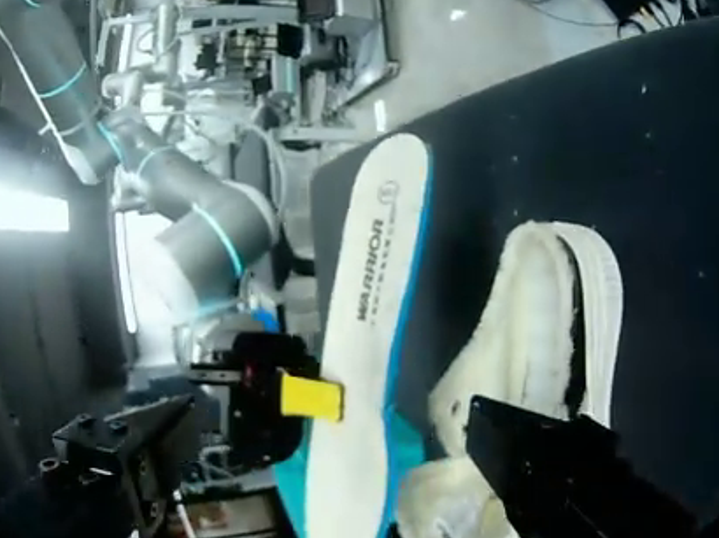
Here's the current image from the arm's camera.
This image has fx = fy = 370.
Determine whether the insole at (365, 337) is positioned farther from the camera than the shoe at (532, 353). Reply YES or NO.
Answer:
NO
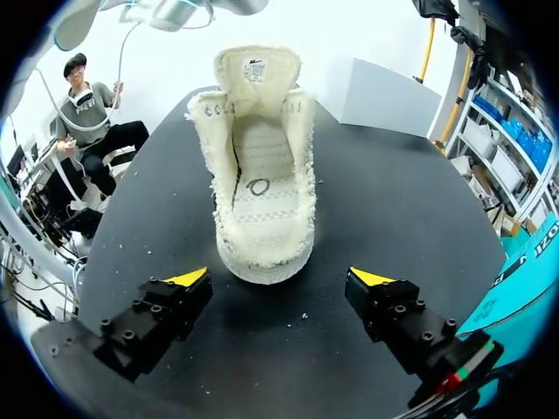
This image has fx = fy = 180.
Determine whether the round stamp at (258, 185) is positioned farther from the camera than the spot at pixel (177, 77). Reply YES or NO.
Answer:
NO
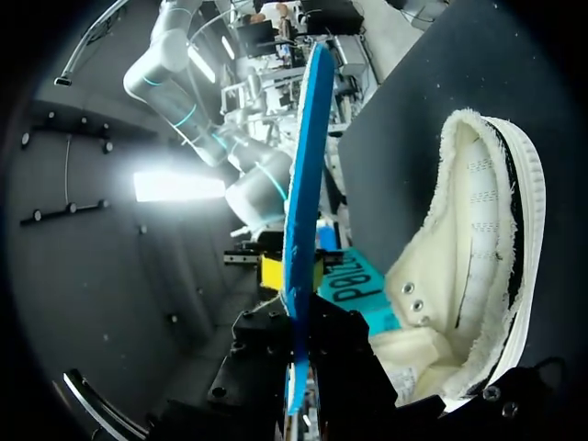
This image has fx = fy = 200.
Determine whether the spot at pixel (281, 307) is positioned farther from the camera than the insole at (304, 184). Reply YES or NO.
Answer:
YES
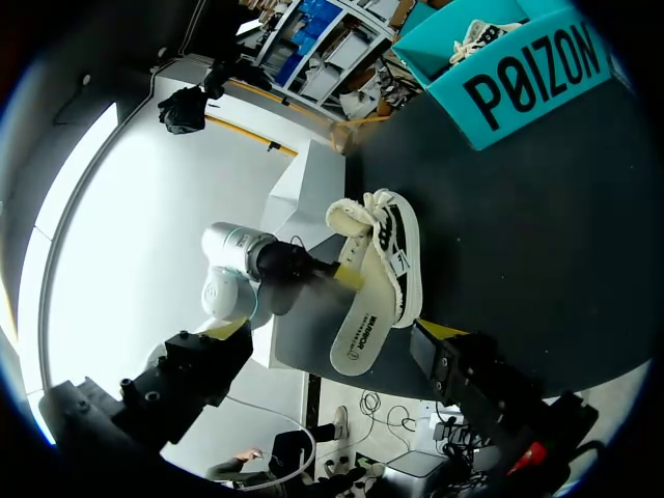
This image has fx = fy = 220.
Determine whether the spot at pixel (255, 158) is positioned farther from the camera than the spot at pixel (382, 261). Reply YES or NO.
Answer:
YES
